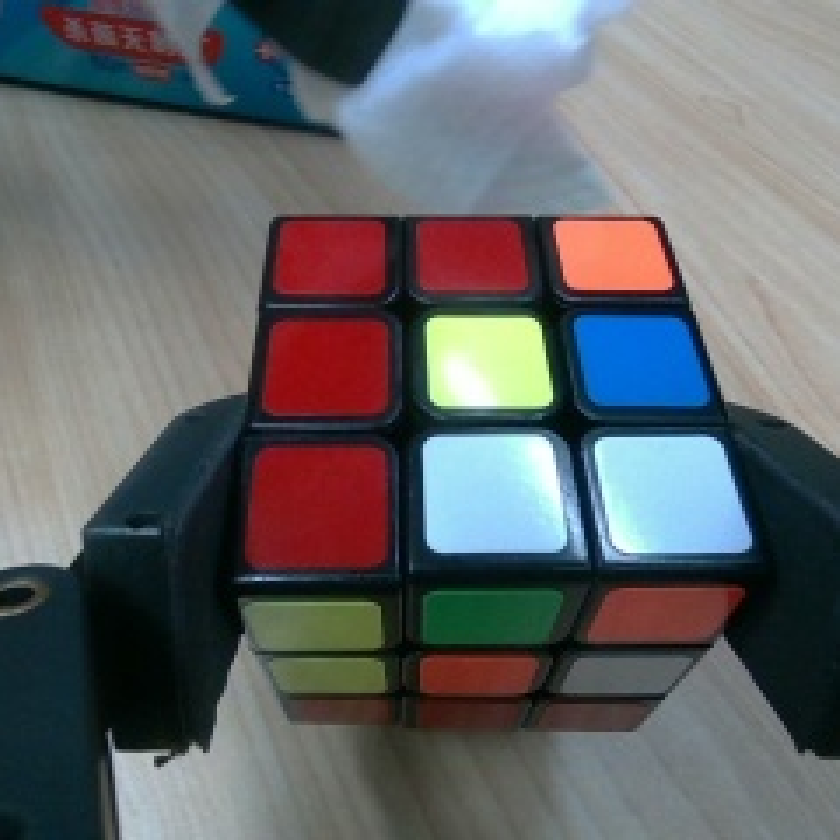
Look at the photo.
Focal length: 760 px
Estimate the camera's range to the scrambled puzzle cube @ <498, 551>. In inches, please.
Approx. 2.7 in
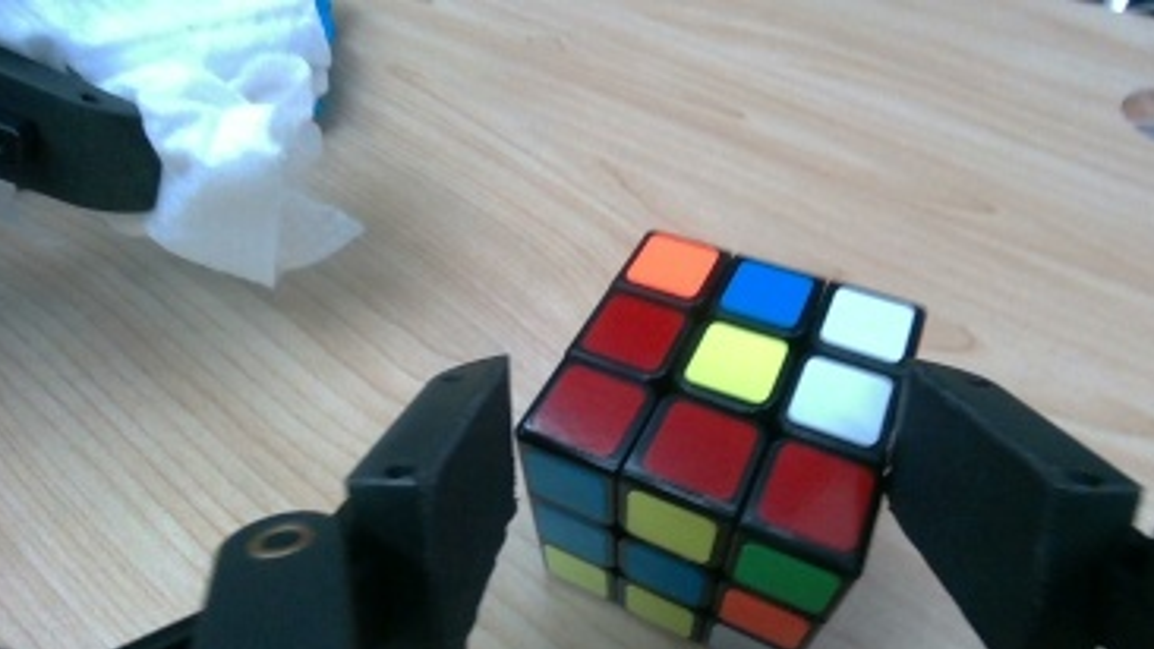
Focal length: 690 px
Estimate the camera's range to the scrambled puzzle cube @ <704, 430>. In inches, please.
Approx. 3.6 in
